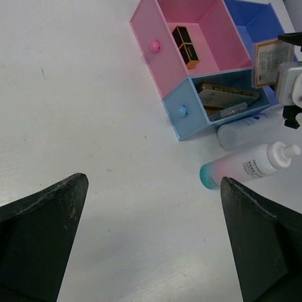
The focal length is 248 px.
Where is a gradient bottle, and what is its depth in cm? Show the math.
Pixel: (247, 166)
Endpoints: (246, 148), (254, 179)
Apparent size = sqrt((254 - 246)^2 + (179 - 148)^2) = 32 px
Physical size ≈ 4.1 cm
Depth = focal length * physical size / apparent size = 248 * 4.1 / 32 = 31.8 cm
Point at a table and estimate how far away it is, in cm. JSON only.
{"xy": [56, 95], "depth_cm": 32.1}
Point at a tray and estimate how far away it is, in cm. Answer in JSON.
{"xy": [161, 65], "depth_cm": 38.5}
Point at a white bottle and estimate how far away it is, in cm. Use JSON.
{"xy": [238, 133], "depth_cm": 41.5}
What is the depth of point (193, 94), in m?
0.346
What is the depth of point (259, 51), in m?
0.373
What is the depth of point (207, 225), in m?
0.383
